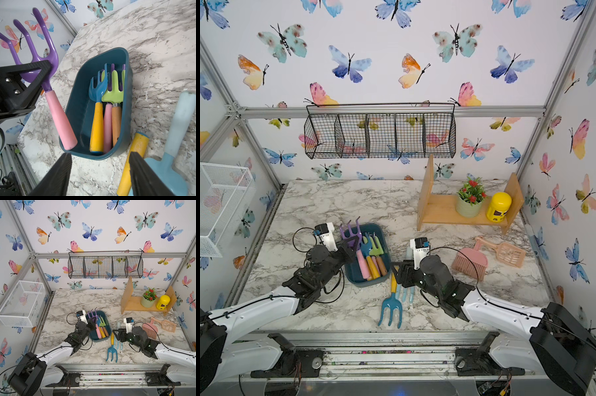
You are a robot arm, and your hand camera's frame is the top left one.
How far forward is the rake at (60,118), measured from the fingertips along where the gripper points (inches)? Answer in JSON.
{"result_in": 2.8}
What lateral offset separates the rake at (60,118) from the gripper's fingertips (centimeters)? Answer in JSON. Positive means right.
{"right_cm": -5.6}
